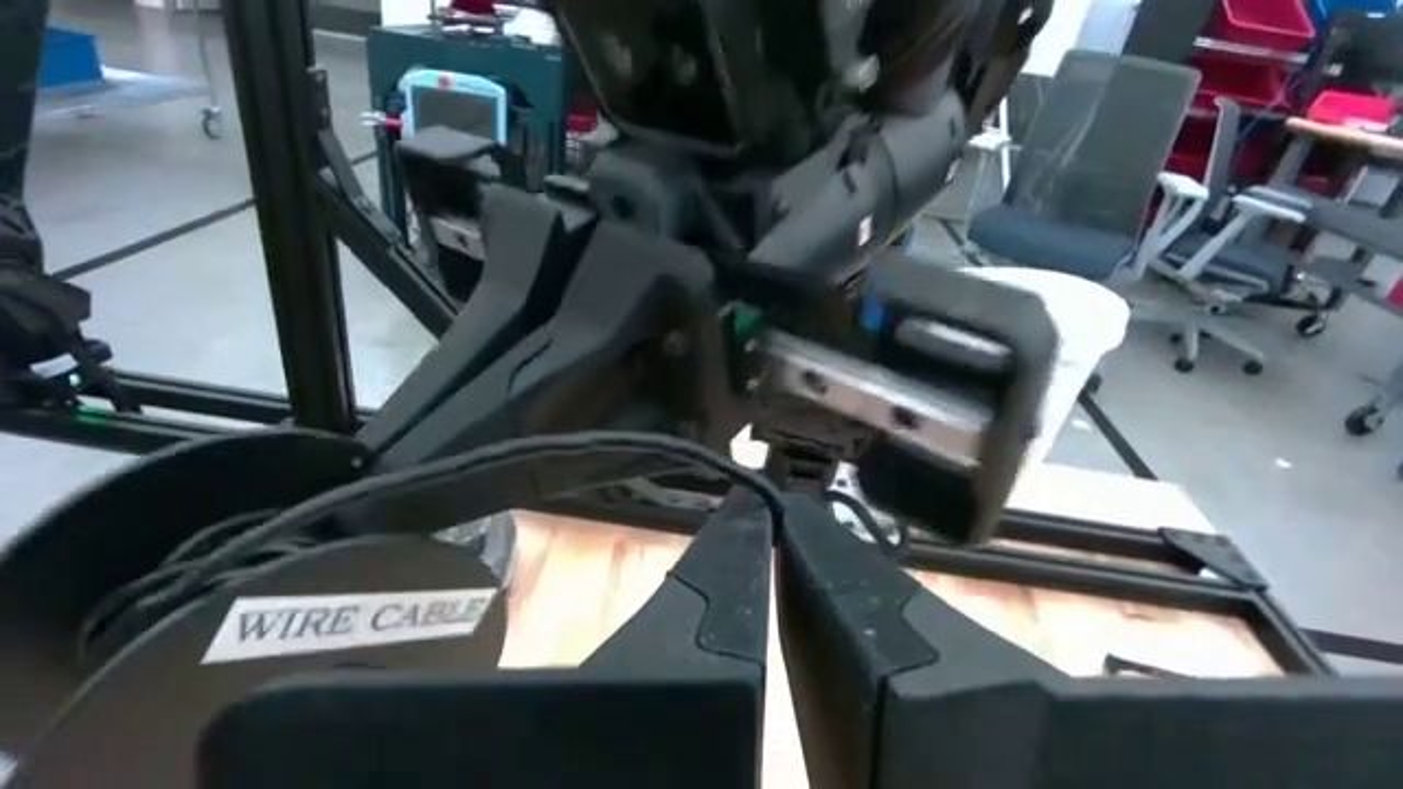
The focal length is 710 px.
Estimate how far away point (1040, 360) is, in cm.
11.8
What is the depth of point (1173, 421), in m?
2.539
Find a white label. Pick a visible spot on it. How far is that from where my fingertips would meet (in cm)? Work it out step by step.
Where the fingertips would meet: pixel (773, 518), depth ≈ 10.9 cm
White label: pixel (275, 625), depth ≈ 9.0 cm
Ahead = object depth - fingertip depth = 9.0 - 10.9 = -1.9 cm
Right of the fingertips ≈ -6.5 cm
Down from the fingertips ≈ 1.1 cm
Distance = √(ahead² + right² + down²) = √((-1.9)² + (-6.5)² + 1.1²) = 6.9 cm
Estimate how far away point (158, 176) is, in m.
3.164
